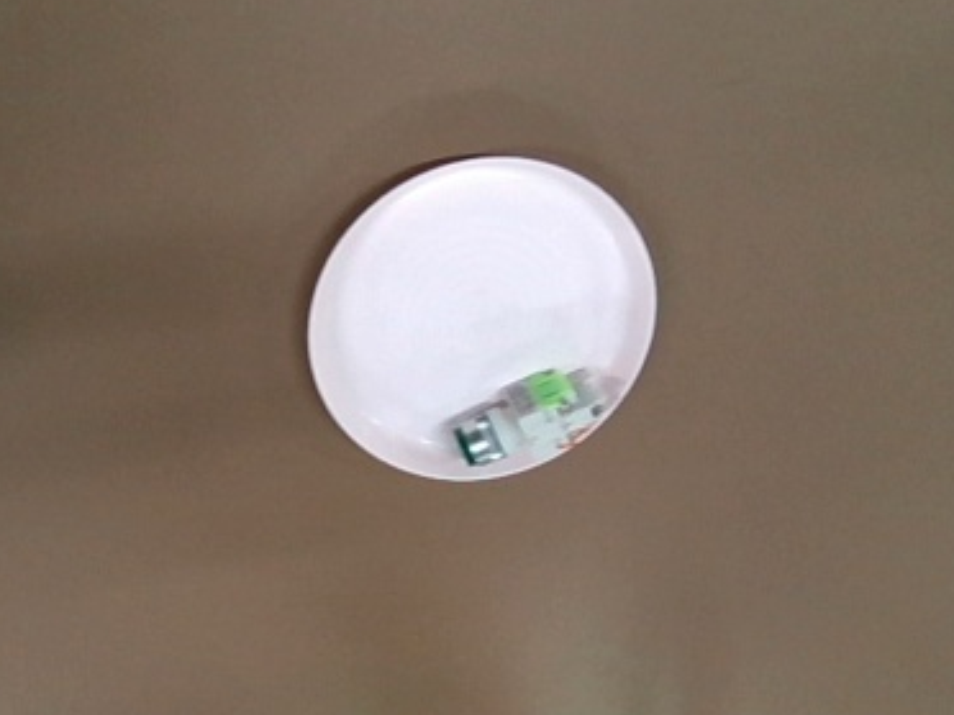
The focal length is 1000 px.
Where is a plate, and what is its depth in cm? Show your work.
Pixel: (496, 270)
Edge pixels: (311, 319), (652, 319)
Size in the image = 652 - 311 = 341 px
Physical size ≈ 18.3 cm
Distance from the camera = focal length * physical size / size in the image = 1000 * 18.3 / 341 = 53.7 cm
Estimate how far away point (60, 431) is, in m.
0.539
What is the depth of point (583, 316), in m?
0.538
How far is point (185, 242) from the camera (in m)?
0.497
